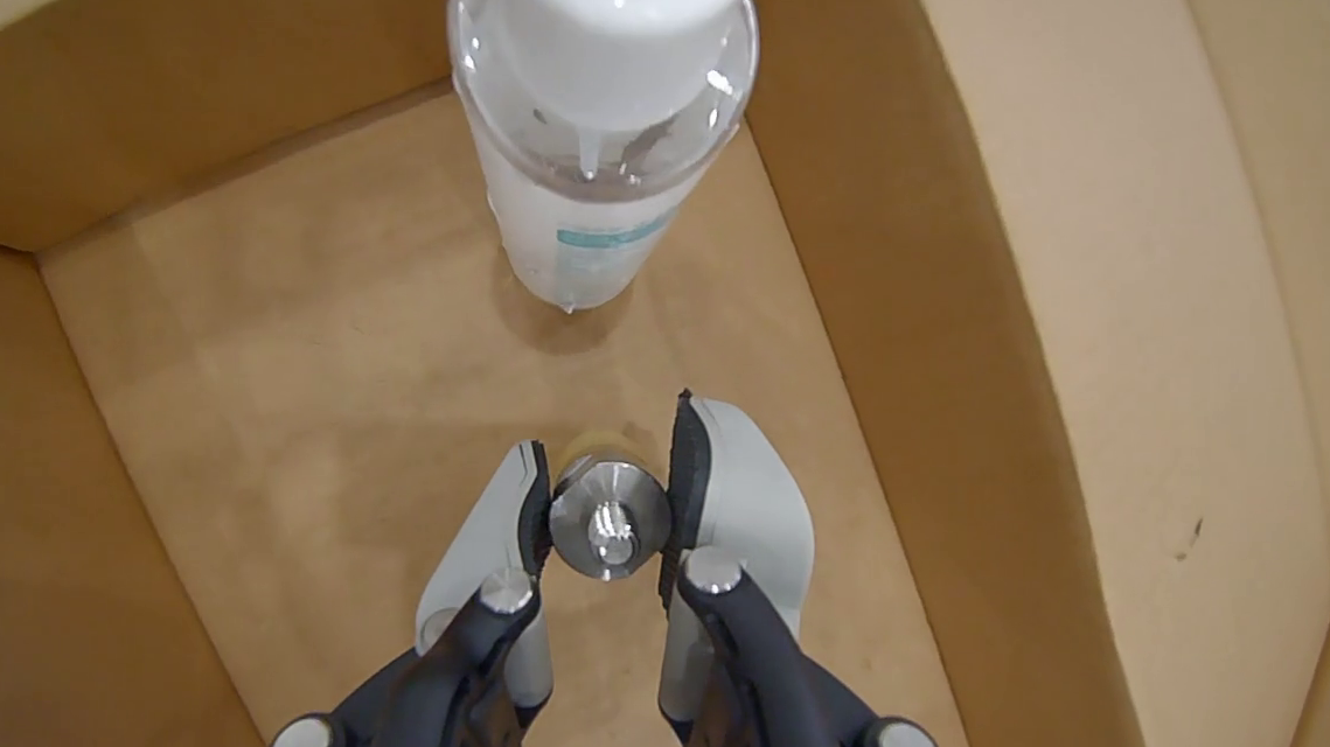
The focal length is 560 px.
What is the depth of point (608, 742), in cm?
17.2
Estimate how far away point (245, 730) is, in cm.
15.5
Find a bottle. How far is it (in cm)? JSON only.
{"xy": [603, 142], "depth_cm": 6.7}
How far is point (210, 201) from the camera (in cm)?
14.8
